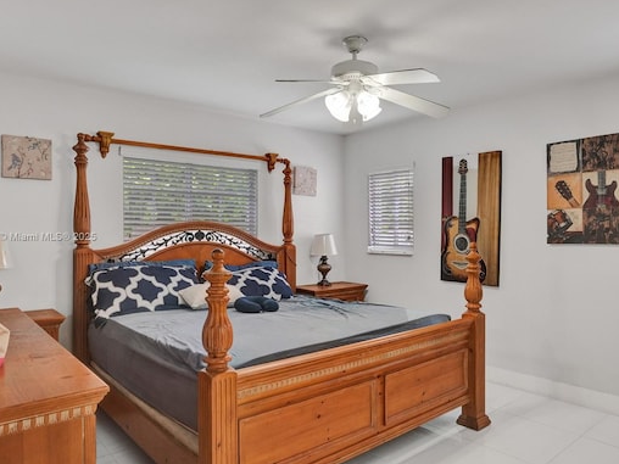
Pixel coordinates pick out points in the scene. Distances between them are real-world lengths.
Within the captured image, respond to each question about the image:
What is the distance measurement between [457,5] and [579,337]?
2666 mm

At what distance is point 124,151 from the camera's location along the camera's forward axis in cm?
404

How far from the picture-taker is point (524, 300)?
3891mm

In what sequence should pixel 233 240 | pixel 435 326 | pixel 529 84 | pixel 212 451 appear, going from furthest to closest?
pixel 233 240
pixel 529 84
pixel 435 326
pixel 212 451

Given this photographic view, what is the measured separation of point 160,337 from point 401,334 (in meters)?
1.38

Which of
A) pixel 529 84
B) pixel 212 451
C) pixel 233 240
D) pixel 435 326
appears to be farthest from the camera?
pixel 233 240

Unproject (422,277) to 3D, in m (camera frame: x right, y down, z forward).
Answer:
(1.16, 0.46, 4.72)

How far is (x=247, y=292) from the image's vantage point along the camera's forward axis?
4022mm

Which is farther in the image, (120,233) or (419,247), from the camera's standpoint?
(419,247)

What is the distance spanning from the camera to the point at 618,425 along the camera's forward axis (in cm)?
313

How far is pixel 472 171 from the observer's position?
4.28 meters

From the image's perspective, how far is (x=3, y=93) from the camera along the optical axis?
353 centimetres

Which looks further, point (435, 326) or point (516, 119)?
point (516, 119)

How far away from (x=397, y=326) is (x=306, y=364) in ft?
2.91

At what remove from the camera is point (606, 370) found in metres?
3.38

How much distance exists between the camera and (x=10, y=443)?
1293 millimetres

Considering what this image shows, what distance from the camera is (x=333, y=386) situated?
2370mm

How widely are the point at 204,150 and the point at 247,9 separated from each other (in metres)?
2.13

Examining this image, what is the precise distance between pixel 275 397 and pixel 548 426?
2.15m

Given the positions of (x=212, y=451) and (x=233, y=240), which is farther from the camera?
(x=233, y=240)

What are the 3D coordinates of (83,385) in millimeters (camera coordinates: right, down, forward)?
(-699, 476, 1470)

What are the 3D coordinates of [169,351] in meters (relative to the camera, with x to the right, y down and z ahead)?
(-0.71, 0.61, 2.41)

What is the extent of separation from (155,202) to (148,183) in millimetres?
181
